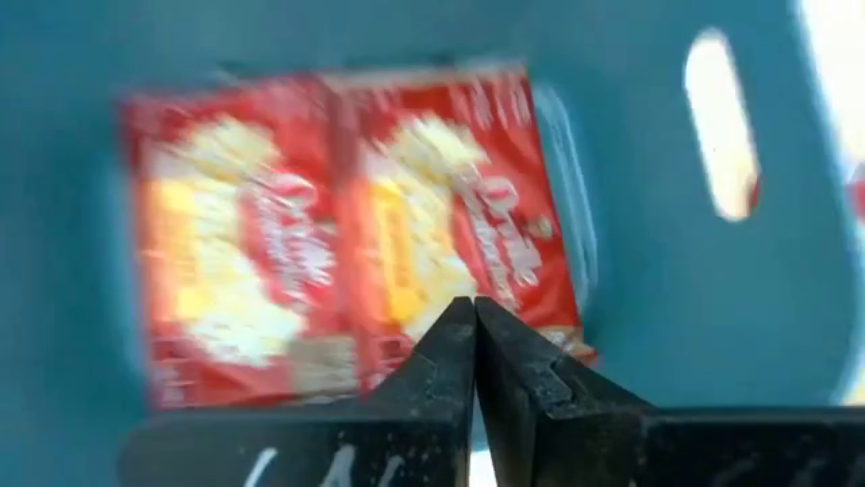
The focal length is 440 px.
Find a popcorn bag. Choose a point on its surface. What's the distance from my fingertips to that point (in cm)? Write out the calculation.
Where the fingertips would meet: pixel (476, 324), depth ~ 11.0 cm
Popcorn bag: pixel (253, 345), depth ~ 19.1 cm
Forward = object depth - fingertip depth = 19.1 - 11.0 = 8.1 cm
Right of the fingertips ~ -9.0 cm
Down from the fingertips ~ 2.4 cm
Total distance = sqrt(forward**2 + right**2 + down**2) = sqrt(8.1**2 + (-9.0)**2 + 2.4**2) = 12.3 cm
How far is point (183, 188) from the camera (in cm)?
19.4
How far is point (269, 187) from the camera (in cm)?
19.6
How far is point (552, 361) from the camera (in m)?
0.07
